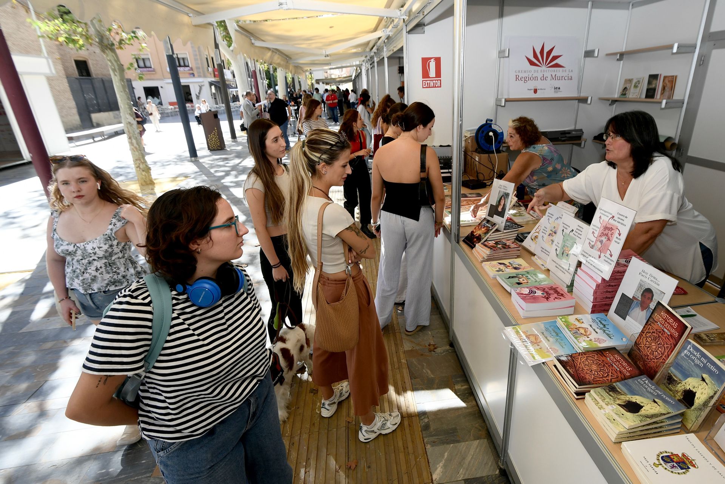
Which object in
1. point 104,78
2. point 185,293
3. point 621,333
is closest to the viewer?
point 185,293

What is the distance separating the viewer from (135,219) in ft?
6.68

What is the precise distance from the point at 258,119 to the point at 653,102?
14.5 feet

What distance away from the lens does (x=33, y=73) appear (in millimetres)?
12344

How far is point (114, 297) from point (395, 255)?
1.82 m

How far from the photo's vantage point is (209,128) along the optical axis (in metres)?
11.2

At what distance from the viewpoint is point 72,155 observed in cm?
195

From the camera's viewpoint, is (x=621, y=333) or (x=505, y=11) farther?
(x=505, y=11)

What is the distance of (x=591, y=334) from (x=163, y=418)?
148 centimetres

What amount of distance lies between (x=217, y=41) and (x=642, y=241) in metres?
7.73

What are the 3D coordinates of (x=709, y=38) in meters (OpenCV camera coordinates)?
(3.25, -1.91, 3.47)

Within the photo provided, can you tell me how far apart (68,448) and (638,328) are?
3129mm

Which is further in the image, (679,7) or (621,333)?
(679,7)

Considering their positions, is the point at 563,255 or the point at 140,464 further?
the point at 140,464

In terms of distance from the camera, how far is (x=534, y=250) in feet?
7.07

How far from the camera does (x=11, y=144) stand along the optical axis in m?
12.5

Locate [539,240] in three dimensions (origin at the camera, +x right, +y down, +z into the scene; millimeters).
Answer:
(992, -6, 2082)

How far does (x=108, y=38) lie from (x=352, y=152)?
5.29 m

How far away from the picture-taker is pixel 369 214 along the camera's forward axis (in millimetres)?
4883

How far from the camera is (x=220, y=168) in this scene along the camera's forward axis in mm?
9305

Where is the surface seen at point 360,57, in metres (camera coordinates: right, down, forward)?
(-0.08, -6.88, 13.87)

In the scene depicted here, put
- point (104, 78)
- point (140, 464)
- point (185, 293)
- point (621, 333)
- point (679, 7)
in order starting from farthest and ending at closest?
point (104, 78) → point (679, 7) → point (140, 464) → point (621, 333) → point (185, 293)

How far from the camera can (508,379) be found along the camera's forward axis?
1745mm
